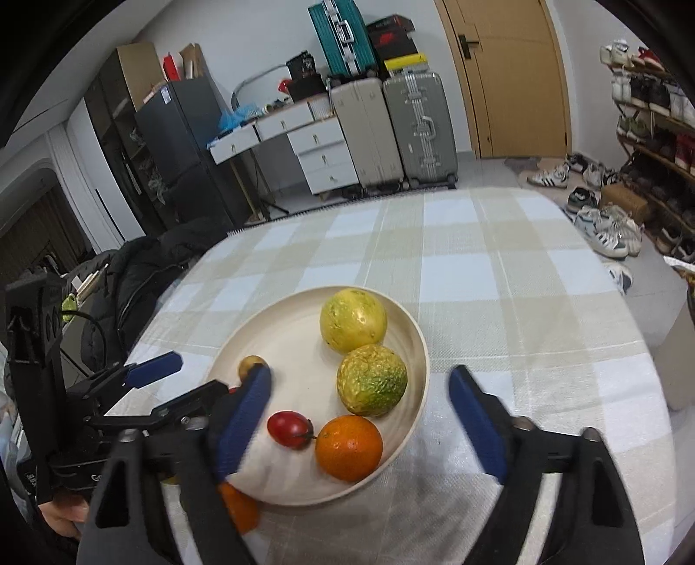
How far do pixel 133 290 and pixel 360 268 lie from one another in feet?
2.299

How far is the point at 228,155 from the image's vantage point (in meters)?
1.617

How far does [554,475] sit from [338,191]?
6.546 feet

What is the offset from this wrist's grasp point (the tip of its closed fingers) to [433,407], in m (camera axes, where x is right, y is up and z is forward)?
(0.052, -0.040, 0.047)

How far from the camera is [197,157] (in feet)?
5.135

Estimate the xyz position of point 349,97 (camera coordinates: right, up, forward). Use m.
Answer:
(-0.062, 1.219, 1.262)

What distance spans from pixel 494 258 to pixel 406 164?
1.531m

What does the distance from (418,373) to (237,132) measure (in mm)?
2021

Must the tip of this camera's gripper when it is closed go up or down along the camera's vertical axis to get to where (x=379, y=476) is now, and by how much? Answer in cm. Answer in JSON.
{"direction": "down", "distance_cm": 8.0}

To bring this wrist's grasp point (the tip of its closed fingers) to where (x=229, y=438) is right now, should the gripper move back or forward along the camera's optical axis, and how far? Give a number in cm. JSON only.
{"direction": "back", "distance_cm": 6.0}

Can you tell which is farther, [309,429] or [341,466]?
[309,429]

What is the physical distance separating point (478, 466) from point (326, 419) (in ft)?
0.383

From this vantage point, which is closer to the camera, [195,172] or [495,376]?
[495,376]

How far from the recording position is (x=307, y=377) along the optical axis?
0.223 m

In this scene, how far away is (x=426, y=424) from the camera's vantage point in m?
0.168

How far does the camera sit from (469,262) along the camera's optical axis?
276mm

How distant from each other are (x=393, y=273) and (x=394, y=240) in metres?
0.071

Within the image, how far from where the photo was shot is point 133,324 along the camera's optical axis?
1.811ft

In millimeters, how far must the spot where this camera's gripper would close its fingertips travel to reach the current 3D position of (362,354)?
39

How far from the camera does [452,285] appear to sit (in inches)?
10.15

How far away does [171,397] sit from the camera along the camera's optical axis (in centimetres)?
25.5

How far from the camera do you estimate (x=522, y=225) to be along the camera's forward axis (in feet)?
0.975

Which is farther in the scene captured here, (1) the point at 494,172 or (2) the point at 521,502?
(1) the point at 494,172

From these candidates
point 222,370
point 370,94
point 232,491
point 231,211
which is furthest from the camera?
point 231,211

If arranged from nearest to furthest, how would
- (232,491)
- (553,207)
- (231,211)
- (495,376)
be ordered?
(232,491), (495,376), (553,207), (231,211)

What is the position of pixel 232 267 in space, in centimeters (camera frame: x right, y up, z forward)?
(-23.1, 6.1, 44.2)

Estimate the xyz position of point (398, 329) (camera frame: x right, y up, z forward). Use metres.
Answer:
(0.032, -0.024, 0.219)
